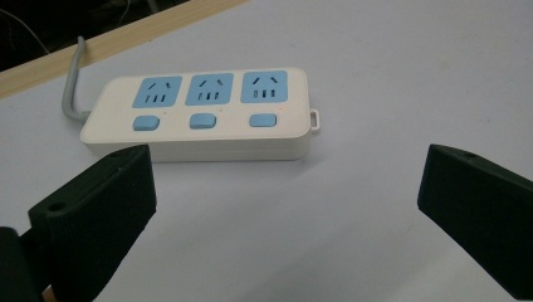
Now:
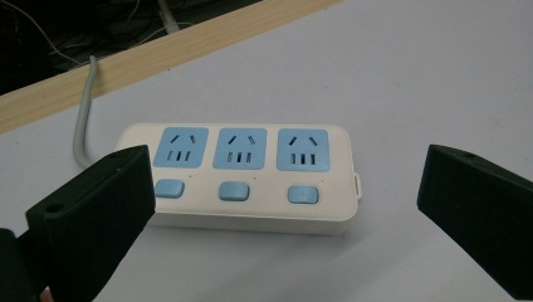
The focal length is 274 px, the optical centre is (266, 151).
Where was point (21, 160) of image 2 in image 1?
[15, 120]
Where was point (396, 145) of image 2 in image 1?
[353, 87]
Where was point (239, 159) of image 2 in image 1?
[208, 97]
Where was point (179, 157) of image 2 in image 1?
[155, 100]
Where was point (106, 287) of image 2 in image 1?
hidden
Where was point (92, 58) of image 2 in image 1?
[80, 38]
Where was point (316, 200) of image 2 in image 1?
[274, 123]
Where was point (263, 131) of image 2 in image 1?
[230, 75]
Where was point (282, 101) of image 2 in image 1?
[252, 59]
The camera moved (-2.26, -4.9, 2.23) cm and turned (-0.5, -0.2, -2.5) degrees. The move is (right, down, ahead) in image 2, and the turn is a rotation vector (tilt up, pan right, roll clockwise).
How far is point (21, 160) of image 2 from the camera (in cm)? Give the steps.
Match in image 1: (15, 120)
Lens distortion: small
With the camera's turn undone = (15, 120) rotated by (0.5, 0.2, 2.5) degrees = (18, 107)
Shift in y = 107 - 160 = -53 px
Pixels from centre = 107 - 151 = -44 px
Depth = (focal length · move down - pixels from centre · move ahead) / shift = (274 · (-4.9) - (-44) · 2.23) / (-53) = (-1342.6 - (-98.12)) / (-53) = -1244.48 / (-53) = 23.5 cm
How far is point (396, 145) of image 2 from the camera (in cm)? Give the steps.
Match in image 1: (353, 87)
Lens distortion: small
With the camera's turn undone = (353, 87) rotated by (0.5, 0.2, 2.5) degrees = (357, 88)
Shift in y = 88 - 145 = -57 px
Pixels from centre = 88 - 151 = -63 px
Depth = (focal length · move down - pixels from centre · move ahead) / shift = (274 · (-4.9) - (-63) · 2.23) / (-57) = (-1342.6 - (-140.49)) / (-57) = -1202.11 / (-57) = 21.1 cm
